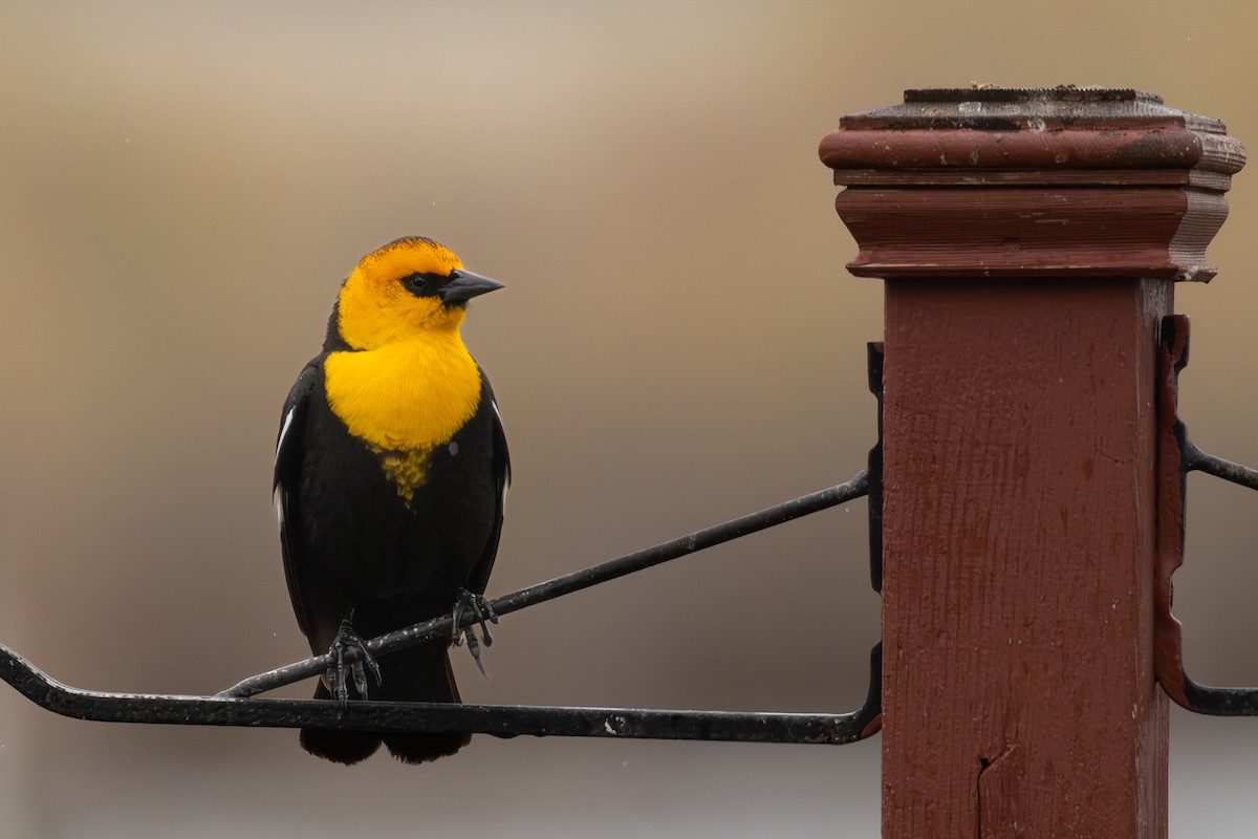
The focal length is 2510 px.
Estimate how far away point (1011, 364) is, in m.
0.920
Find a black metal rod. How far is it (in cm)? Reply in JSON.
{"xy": [575, 580], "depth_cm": 96.5}
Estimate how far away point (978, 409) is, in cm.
92.2
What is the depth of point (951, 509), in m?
0.924
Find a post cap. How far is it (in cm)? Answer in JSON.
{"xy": [1005, 172], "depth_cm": 90.4}
